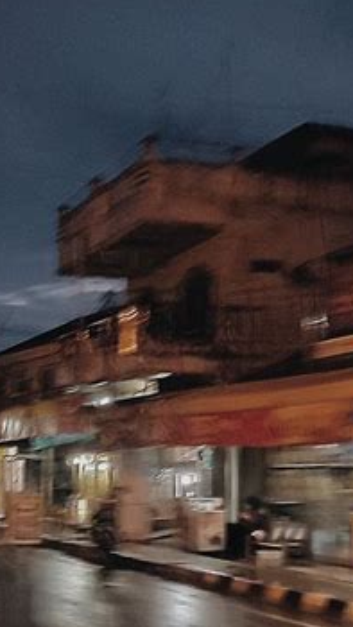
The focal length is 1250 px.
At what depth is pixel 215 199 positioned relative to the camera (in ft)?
99.7

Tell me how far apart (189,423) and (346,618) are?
1007 cm

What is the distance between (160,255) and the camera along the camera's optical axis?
3365 centimetres

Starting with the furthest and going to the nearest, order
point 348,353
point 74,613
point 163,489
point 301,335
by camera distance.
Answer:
point 163,489 > point 301,335 > point 348,353 > point 74,613

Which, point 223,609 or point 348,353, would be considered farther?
point 348,353

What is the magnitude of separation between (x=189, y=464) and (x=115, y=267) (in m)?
6.48

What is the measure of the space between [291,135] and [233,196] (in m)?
3.59

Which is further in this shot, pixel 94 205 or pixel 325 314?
pixel 94 205

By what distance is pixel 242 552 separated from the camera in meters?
27.3

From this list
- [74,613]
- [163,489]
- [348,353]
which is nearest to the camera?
[74,613]

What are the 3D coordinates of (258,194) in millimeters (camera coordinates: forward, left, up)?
(30730, -1986, 2872)

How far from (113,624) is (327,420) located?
636 cm

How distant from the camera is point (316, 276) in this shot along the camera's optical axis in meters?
28.4

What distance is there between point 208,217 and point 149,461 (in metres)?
7.59

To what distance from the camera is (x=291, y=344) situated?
28783 mm

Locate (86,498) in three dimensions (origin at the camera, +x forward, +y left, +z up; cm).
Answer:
(3974, 286, -593)

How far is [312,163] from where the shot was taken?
31839mm

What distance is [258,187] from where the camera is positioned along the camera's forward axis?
3074 cm

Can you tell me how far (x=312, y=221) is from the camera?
3104 centimetres

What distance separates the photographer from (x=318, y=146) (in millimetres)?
32191

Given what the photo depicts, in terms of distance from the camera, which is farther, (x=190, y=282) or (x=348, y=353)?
(x=190, y=282)

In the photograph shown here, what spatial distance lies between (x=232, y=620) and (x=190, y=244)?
54.6 feet

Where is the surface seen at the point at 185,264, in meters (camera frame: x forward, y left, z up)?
(32.79, -0.23, 1.27)
